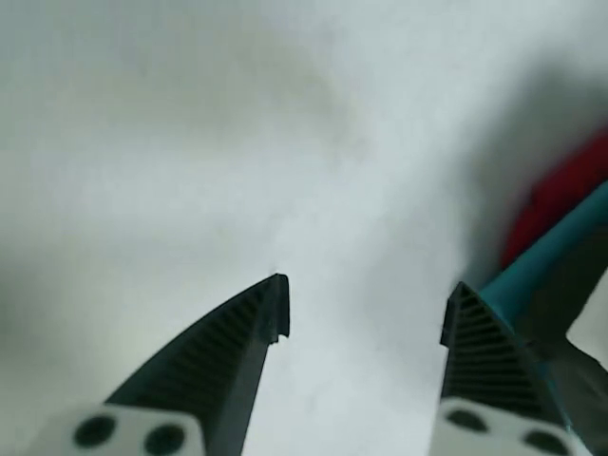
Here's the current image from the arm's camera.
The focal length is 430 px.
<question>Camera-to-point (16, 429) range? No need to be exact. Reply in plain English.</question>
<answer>Measured from the camera, point (16, 429) is 0.18 m away.</answer>
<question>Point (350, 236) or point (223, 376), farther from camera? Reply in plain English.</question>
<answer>Of point (350, 236) and point (223, 376), the more remote from the camera is point (350, 236).</answer>
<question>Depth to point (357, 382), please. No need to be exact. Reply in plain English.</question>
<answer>From where the picture was taken, point (357, 382) is about 0.20 m away.</answer>
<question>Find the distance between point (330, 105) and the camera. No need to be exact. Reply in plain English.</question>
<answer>Point (330, 105) lies at roughly 0.18 m from the camera.</answer>
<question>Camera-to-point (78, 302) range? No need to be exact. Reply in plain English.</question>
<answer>The image puts point (78, 302) at a depth of 0.18 m.</answer>
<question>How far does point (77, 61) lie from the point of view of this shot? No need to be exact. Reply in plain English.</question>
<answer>The estimated depth of point (77, 61) from the camera is 0.16 m.</answer>
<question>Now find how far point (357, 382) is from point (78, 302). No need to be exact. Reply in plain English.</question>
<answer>As the crow flies, point (78, 302) to point (357, 382) is 0.13 m.</answer>
